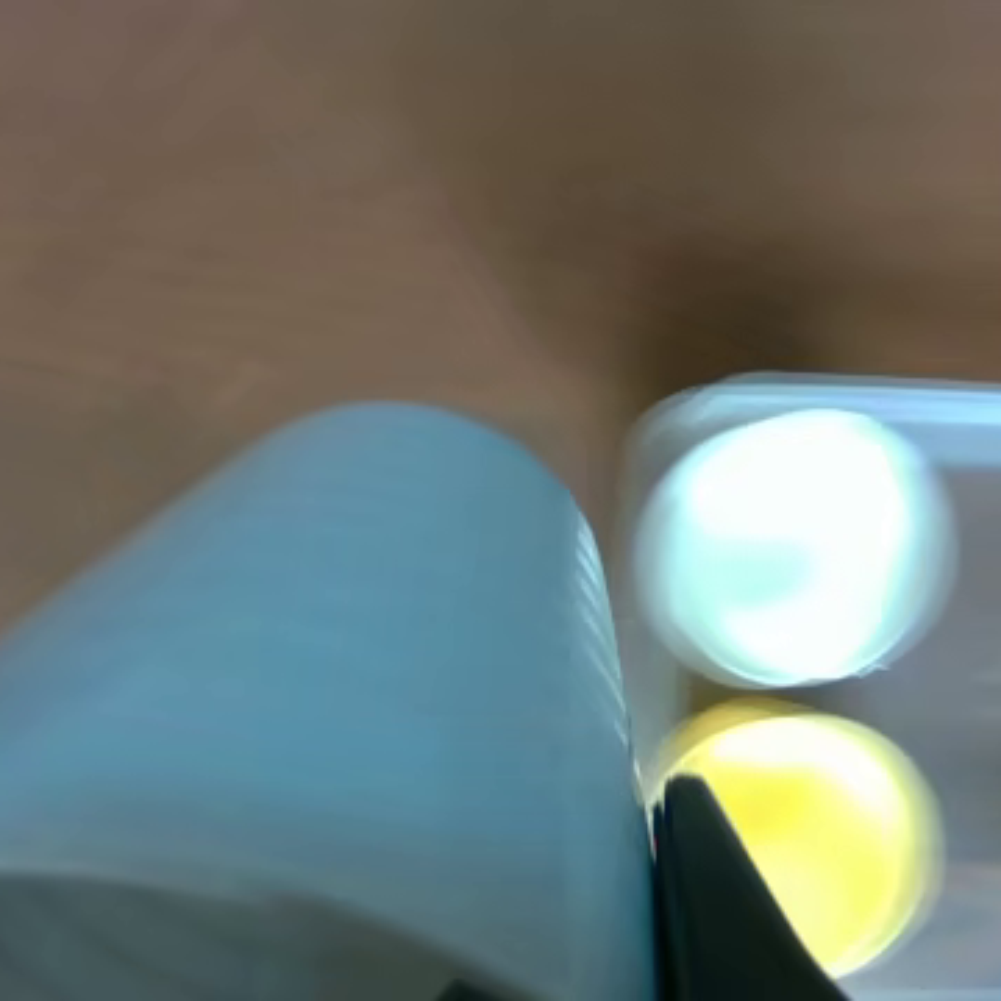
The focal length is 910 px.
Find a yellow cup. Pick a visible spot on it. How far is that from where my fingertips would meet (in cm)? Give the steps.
Where the fingertips would meet: pixel (612, 822), depth ≈ 9.5 cm
Yellow cup: pixel (821, 791), depth ≈ 28.0 cm
Ahead = object depth − fingertip depth = 28.0 − 9.5 = 18.5 cm
Right of the fingertips ≈ 6.3 cm
Down from the fingertips ≈ 5.6 cm
Distance = √(ahead² + right² + down²) = √(18.5² + 6.3² + 5.6²) = 20.3 cm
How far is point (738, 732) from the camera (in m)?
0.270
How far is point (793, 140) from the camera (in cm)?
35.0
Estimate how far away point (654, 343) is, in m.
0.346
